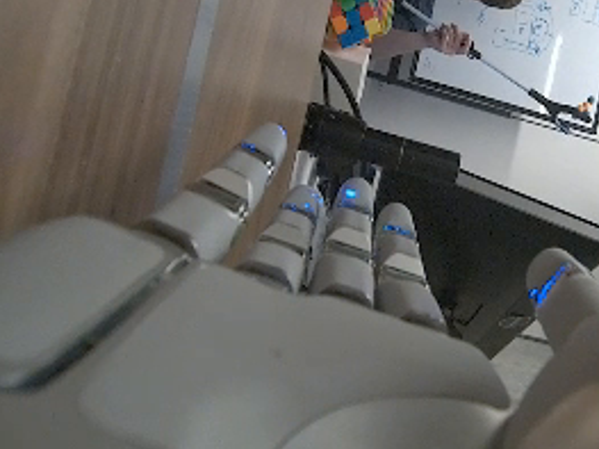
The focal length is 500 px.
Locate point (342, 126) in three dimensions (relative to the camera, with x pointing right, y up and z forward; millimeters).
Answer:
(48, 97, 544)

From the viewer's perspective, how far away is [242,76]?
0.935 ft

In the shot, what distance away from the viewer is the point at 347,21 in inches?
24.23

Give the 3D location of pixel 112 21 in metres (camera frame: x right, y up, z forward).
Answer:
(-0.052, 0.056, 0.166)

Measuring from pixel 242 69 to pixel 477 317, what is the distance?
80.4 centimetres

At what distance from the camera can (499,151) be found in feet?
6.713

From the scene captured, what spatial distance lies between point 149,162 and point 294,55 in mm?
198

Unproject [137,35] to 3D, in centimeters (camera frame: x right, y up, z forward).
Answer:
(-4.9, 5.7, 18.0)

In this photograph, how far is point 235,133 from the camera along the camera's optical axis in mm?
300

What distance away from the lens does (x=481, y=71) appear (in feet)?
6.158

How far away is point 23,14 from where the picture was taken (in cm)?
13.4

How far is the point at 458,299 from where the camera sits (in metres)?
0.928

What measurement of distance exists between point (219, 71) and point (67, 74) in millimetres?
106

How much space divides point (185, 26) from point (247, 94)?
91 millimetres

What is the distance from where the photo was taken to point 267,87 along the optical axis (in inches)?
13.28

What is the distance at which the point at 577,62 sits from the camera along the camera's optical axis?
1796 millimetres
